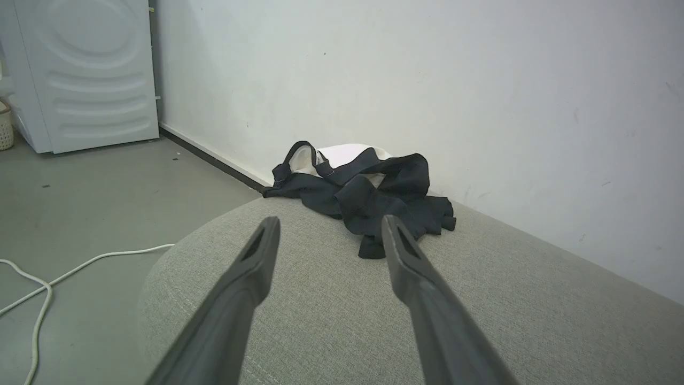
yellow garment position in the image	not visible
